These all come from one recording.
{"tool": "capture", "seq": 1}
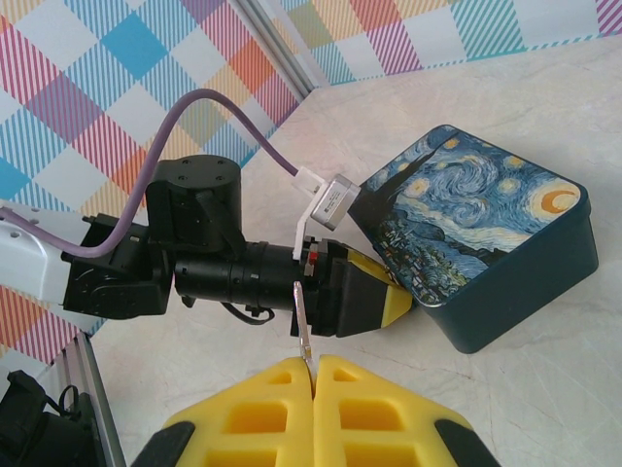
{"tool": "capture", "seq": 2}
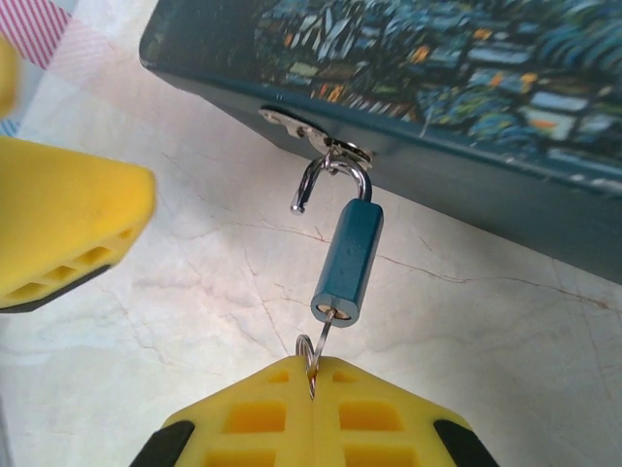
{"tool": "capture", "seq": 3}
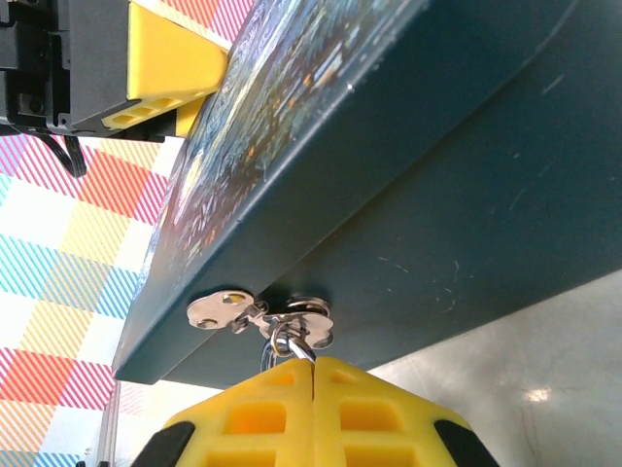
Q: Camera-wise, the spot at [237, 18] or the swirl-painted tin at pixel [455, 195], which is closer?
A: The swirl-painted tin at pixel [455, 195] is nearer.
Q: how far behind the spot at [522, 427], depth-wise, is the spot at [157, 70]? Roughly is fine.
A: The gap is 6 cm.
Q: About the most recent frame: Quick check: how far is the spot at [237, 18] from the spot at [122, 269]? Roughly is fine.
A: About 48 cm apart.
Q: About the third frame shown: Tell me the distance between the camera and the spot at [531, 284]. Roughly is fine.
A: 9 cm from the camera.
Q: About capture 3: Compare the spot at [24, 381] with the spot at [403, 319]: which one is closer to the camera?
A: The spot at [403, 319], by the look of it.
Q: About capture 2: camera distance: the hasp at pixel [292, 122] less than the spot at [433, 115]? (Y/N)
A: N
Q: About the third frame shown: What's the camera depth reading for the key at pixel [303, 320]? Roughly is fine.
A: Looks like 10 cm.
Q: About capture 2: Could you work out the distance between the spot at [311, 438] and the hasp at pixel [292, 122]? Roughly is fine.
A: About 7 cm, straight-line.
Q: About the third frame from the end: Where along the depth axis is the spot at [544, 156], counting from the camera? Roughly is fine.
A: It's roughly 37 cm from the lens.
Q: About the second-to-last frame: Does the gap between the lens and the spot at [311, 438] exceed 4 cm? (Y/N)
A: Y
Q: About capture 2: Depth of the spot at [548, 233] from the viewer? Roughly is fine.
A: The spot at [548, 233] sits about 9 cm away.
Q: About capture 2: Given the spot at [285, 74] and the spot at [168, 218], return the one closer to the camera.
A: Should be the spot at [285, 74].
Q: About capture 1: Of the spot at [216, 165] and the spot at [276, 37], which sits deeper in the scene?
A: I'd go with the spot at [276, 37].
